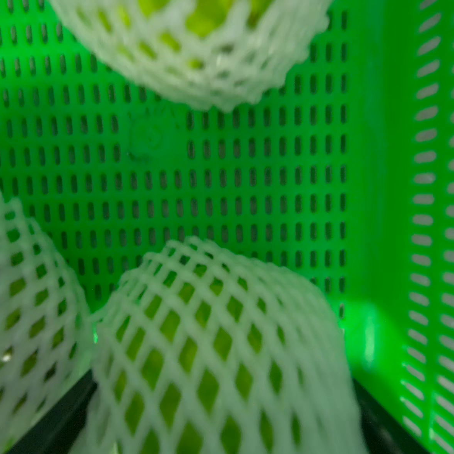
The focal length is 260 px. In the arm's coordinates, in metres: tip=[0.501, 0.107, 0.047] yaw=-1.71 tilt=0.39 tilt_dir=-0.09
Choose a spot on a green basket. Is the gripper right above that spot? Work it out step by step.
Green basket: pixel (387, 179)
Spot straight below the gripper: (212, 339)
Offset right in the picture ≈ 0.075 m
Offset up in the picture ≈ 0.068 m
Picture right, in the arm's axes = (cos(yaw), sin(yaw)) = (cos(-1.71), sin(-1.71)) = (-0.139, -0.990)
Picture up, in the arm's axes = (-sin(yaw), cos(yaw)) = (0.990, -0.139)
Move = offset right · picture right + offset up · picture up = 0.075 · (-0.139, -0.990) + 0.068 · (0.990, -0.139) = (0.057, -0.084) m
New position = tip + move = (0.501, 0.107) + (0.057, -0.084) = (0.558, 0.023) m
Length of the move = √(0.057² + (-0.084)²) = 0.102 m
Lined up (within 0.02 m)? 0.102 ≥ 0.02, so no
